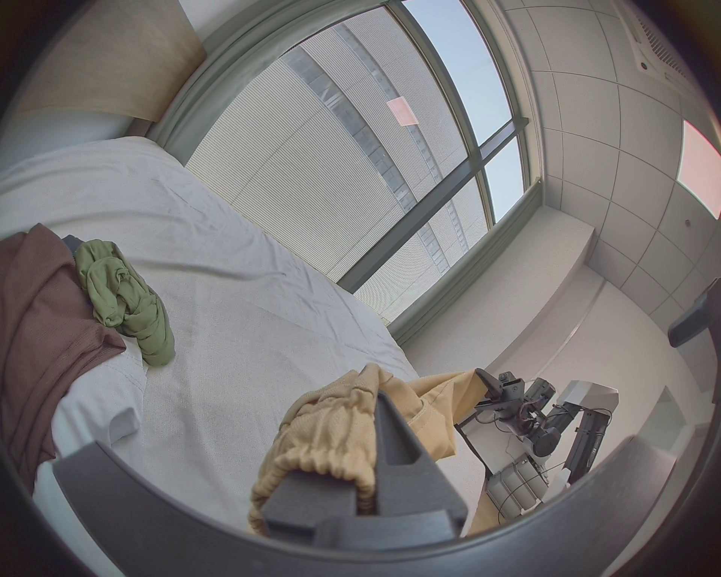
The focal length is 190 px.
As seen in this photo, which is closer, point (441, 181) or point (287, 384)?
point (287, 384)

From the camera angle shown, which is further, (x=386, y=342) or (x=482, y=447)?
(x=482, y=447)

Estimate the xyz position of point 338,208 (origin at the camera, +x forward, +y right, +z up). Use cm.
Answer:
(122.6, -14.3, 53.2)

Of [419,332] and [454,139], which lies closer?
[454,139]

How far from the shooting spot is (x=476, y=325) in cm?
184.6

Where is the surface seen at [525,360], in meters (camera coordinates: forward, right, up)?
(1.895, 2.066, -0.898)

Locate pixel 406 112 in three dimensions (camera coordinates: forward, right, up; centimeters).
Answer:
(100.0, 30.2, 117.2)

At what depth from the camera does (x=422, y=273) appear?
1832 mm

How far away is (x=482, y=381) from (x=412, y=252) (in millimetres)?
1437

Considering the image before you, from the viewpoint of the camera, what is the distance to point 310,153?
956mm

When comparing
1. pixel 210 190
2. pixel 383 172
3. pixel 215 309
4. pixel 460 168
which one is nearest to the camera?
pixel 215 309

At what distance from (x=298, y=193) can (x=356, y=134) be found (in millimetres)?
507

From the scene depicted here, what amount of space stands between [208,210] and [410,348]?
2119 millimetres

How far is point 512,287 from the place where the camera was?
178.5 cm

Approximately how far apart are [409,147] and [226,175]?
1.180 meters

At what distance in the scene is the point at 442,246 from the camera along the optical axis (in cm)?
176.7

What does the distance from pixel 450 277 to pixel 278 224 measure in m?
1.580

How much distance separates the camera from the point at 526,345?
1957mm

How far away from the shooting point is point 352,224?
52.74 inches

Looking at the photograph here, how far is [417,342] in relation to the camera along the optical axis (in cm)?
209.1

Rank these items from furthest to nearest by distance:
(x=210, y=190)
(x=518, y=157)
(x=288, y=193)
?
(x=518, y=157) > (x=288, y=193) > (x=210, y=190)

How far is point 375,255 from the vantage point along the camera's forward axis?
4.928ft

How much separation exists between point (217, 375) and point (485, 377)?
0.466 meters
